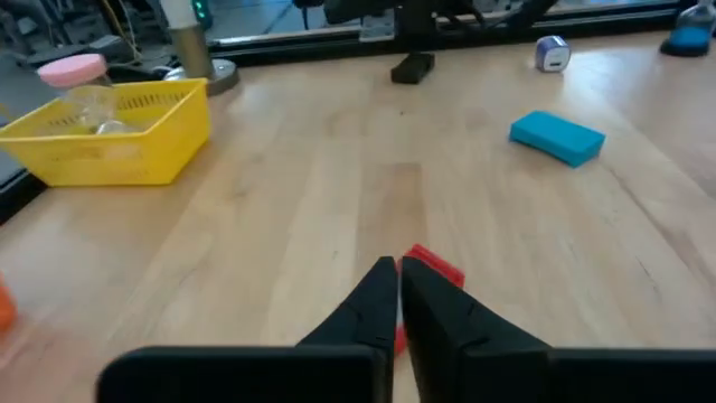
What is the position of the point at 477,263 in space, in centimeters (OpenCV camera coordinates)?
(6.9, 3.5, 21.6)

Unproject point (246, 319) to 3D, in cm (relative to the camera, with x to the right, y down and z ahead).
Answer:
(-6.4, 6.4, 20.3)

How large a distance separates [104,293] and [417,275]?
0.229 meters

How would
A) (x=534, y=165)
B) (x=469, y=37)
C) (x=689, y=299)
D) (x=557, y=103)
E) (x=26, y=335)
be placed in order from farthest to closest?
(x=469, y=37), (x=557, y=103), (x=534, y=165), (x=26, y=335), (x=689, y=299)

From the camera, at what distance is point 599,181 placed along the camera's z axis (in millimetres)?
261

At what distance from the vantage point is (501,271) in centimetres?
21.0

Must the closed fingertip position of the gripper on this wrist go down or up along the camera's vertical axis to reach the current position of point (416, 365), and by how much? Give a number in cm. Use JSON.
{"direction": "down", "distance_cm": 1.9}

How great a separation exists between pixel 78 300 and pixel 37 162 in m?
0.161

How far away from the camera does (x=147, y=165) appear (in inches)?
11.78

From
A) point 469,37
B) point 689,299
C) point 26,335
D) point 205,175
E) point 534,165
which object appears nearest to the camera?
point 689,299

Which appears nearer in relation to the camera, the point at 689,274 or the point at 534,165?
the point at 689,274

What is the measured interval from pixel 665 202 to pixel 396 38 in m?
0.387

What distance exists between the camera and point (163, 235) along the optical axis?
0.267 meters

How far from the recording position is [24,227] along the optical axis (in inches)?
11.46

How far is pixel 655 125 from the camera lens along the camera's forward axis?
309 mm

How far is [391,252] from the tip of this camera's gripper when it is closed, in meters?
0.122

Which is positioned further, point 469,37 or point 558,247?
point 469,37

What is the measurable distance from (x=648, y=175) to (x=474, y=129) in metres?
0.137

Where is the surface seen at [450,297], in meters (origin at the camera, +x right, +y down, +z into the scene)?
(0.019, 0.020, 0.077)

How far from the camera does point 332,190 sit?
28.6 cm

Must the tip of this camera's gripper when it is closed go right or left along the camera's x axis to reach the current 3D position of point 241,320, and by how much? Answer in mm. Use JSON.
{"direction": "left", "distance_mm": 77}

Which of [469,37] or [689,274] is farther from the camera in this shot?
[469,37]

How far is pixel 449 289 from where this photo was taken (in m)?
0.082

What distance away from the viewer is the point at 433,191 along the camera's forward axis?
27.3 centimetres

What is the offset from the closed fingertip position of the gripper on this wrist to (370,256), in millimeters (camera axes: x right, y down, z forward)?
(-4, 14, 120)

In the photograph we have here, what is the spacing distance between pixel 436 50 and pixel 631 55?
0.233 metres

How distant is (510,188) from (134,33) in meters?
4.337
